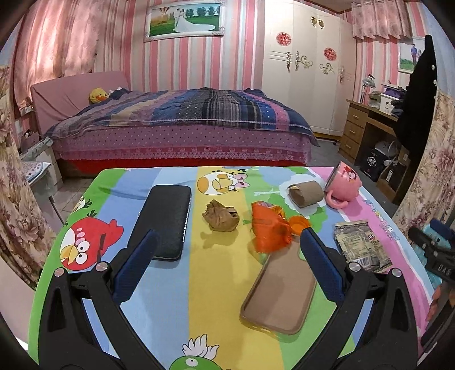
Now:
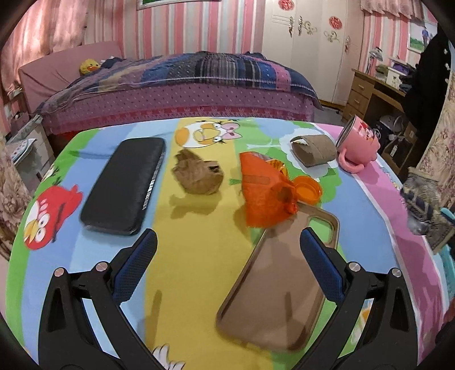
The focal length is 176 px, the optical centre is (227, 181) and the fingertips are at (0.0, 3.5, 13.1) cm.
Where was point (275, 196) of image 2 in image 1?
[275, 232]
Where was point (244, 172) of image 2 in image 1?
[254, 216]
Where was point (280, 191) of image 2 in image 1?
[279, 228]
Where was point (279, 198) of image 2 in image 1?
[279, 232]
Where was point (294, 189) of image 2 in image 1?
[289, 226]
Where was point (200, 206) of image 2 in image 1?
[223, 239]
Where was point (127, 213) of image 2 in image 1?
[170, 244]
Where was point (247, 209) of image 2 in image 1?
[256, 241]
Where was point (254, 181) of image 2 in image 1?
[261, 222]
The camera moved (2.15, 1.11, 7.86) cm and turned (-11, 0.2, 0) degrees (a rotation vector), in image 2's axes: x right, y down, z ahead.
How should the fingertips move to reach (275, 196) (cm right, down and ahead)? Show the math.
Match in image 1: (275, 232)
Lens distortion: small
Without the rotation = (275, 232) rotated by (11, -0.2, 0) degrees = (273, 197)
Parallax in x = 273 - 275 = -2 px, too small to triangulate
Estimated depth: about 15.5 cm
Right of the camera = (x - centre x) * depth / focal length = (275 - 227) * 15.5 / 176 = 4.2 cm
Down from the camera = (y - centre y) * depth / focal length = (196 - 181) * 15.5 / 176 = 1.3 cm
Offset = (right, down, depth) - fingertips = (4.2, 1.3, 15.5) - (0.0, 3.5, 13.1) = (4.2, -2.2, 2.4) cm
Would closing now pinch that exact spot? no
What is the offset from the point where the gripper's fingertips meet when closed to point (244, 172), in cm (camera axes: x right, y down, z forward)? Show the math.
Match in image 1: (254, 216)
Lens distortion: too large to triangulate
Estimated depth: about 16.2 cm
Right of the camera = (x - centre x) * depth / focal length = (244 - 227) * 16.2 / 176 = 1.6 cm
Down from the camera = (y - centre y) * depth / focal length = (172 - 181) * 16.2 / 176 = -0.8 cm
Offset = (right, down, depth) - fingertips = (1.6, -0.8, 16.2) - (0.0, 3.5, 13.1) = (1.6, -4.3, 3.1) cm
Would closing now pinch that exact spot? no
